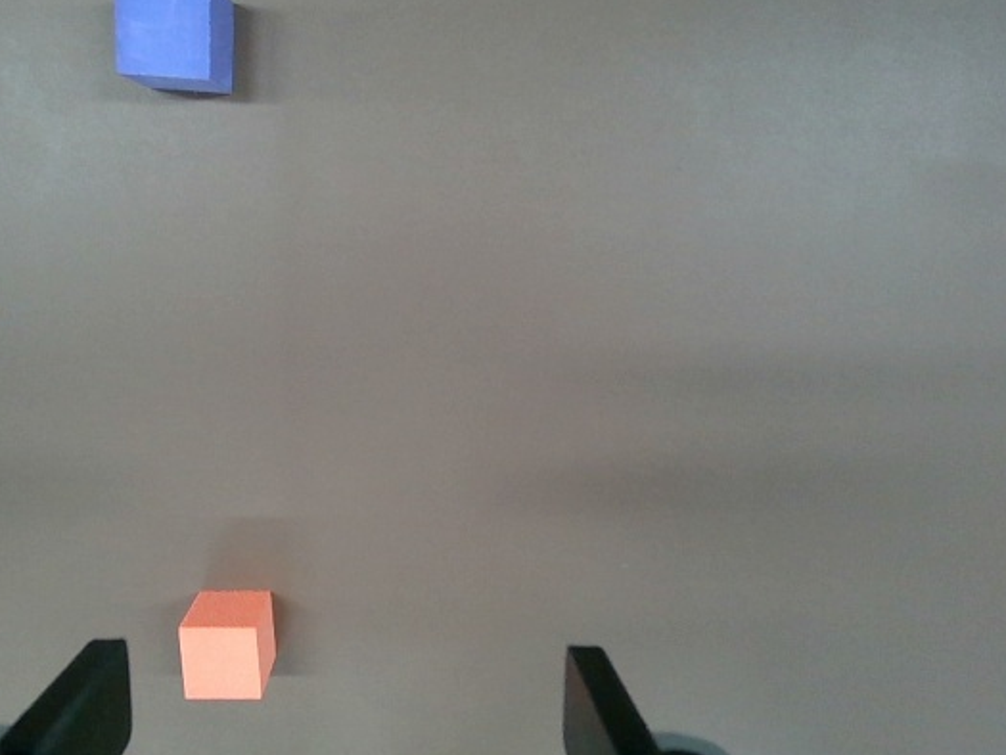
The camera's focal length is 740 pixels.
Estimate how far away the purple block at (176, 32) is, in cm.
47.9
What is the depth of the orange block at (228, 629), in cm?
57.0
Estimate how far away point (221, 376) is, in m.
0.570
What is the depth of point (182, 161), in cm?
53.2
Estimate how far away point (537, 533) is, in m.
0.600
